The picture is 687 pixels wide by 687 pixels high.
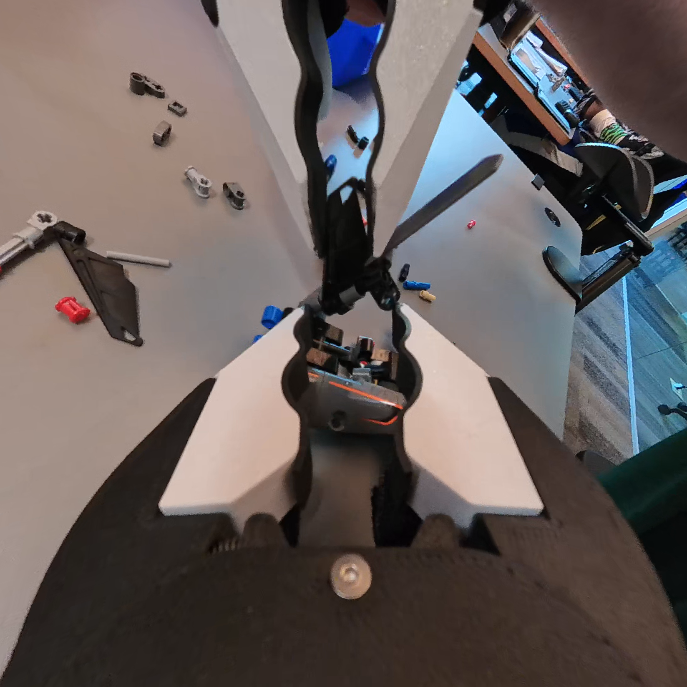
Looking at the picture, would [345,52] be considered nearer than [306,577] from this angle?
No

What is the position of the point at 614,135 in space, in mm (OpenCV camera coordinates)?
(1165, -892, 1394)

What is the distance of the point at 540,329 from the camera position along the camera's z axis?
318 millimetres

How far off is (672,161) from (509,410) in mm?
1950

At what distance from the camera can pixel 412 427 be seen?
0.077 m

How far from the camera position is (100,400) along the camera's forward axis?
0.127 metres

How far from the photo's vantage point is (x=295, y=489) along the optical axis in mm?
74

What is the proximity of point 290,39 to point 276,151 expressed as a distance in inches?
1.01

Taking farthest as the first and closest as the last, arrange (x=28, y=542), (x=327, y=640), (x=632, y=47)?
(x=632, y=47) > (x=28, y=542) > (x=327, y=640)

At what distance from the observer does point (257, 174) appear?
8.61 inches

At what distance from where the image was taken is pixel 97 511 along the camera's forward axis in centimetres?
6.3

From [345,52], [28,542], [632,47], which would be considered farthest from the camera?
[345,52]

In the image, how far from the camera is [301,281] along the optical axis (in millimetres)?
198

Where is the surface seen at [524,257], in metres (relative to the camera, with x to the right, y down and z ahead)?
(0.206, -0.097, 0.373)

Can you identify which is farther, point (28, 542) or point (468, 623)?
point (28, 542)

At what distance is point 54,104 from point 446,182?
0.316 m

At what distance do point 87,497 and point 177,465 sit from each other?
0.071 meters

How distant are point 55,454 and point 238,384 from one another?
0.248ft

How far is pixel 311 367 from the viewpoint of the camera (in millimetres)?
142

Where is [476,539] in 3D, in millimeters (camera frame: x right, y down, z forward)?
(25, 36, 62)

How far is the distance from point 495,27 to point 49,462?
1979 millimetres

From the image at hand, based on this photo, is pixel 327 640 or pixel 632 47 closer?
pixel 327 640

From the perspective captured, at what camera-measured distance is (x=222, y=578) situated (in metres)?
0.049
